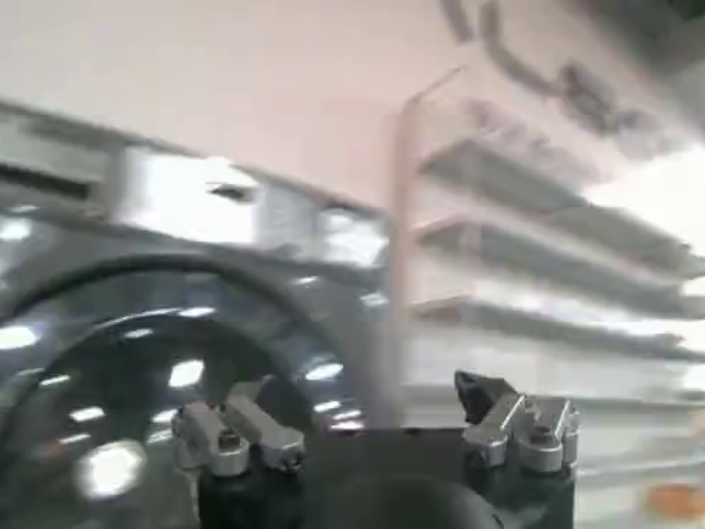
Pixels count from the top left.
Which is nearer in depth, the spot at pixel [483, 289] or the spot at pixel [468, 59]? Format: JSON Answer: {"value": "spot at pixel [483, 289]"}
